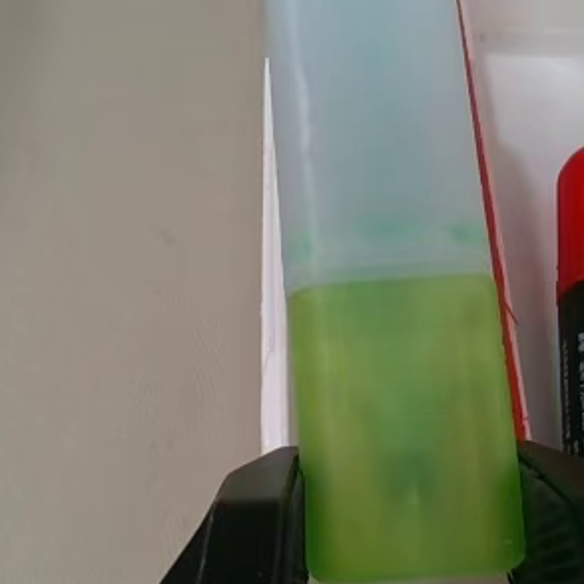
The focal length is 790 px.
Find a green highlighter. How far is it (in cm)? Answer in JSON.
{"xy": [403, 409], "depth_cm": 9.1}
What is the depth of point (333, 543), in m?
0.09
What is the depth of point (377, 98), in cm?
10.2
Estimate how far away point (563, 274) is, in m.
0.15
